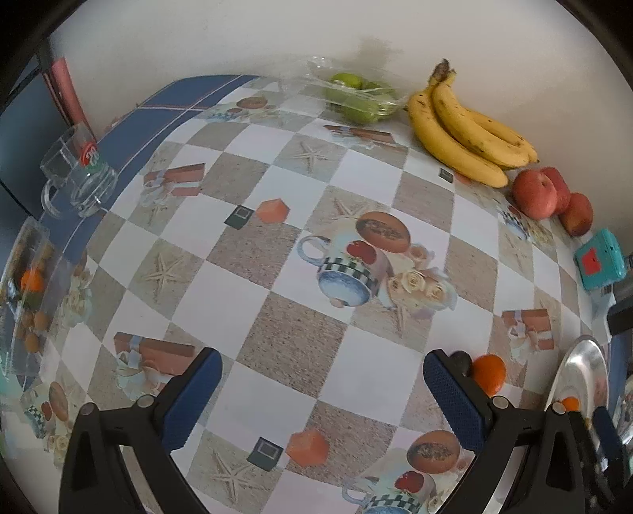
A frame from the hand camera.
1. depth of the surface at 450,260
About 20.7 cm
2. Roughly how far is the surface at 153,290 from the surface at 460,365 in the actual scene?
About 26.1 cm
3. The surface at 460,365 — depth?
About 15.2 cm
4. What's the z-distance of the surface at 162,418 from the camera?
About 5.4 cm
